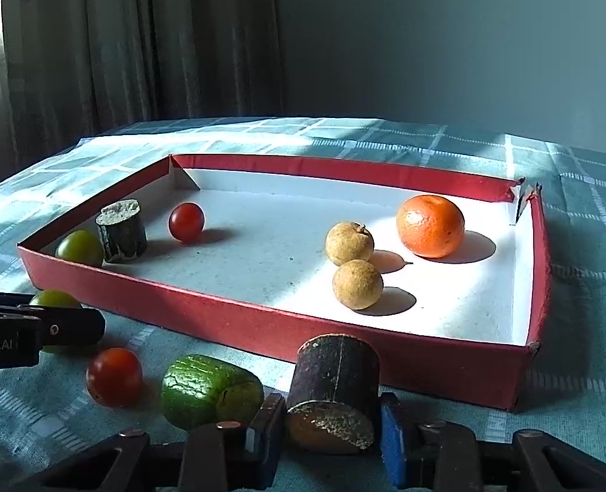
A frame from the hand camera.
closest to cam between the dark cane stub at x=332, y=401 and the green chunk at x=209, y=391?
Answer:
the dark cane stub
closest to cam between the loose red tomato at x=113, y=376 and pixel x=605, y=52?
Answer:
the loose red tomato at x=113, y=376
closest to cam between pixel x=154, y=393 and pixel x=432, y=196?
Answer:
pixel x=154, y=393
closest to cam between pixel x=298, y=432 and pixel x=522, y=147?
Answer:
pixel x=298, y=432
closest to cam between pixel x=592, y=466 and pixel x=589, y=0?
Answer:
pixel x=592, y=466
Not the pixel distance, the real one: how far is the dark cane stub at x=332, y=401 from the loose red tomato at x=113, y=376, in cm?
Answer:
10.5 cm
